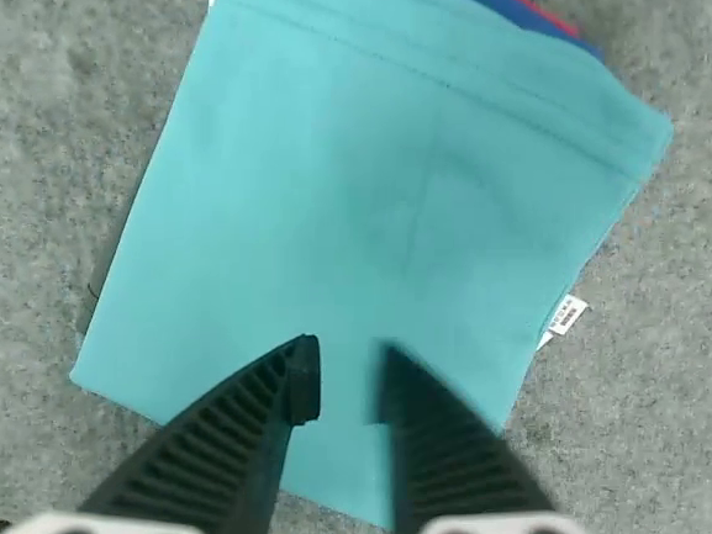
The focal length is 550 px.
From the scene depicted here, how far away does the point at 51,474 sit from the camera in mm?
259

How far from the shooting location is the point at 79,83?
0.745ft

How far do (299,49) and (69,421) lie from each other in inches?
7.65

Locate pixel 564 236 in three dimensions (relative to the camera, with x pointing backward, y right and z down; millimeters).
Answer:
(-192, 72, -11)

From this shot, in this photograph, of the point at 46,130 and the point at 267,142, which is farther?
the point at 46,130

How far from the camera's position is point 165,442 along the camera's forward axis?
9.3 cm

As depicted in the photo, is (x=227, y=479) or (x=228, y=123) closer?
(x=227, y=479)

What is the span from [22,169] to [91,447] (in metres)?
0.127

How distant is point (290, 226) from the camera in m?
0.196

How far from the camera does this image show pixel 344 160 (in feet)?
0.626

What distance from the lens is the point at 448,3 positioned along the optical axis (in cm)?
17.4

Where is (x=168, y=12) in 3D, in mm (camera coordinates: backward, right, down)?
(-225, -75, -102)

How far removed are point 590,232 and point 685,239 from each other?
0.129 m

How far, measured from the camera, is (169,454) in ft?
0.297

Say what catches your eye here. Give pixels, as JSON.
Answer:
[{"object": "teal shirt", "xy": [385, 189]}]

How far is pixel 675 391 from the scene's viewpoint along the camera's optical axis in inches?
11.98

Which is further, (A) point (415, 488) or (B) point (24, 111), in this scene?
(B) point (24, 111)

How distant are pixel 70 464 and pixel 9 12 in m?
0.195
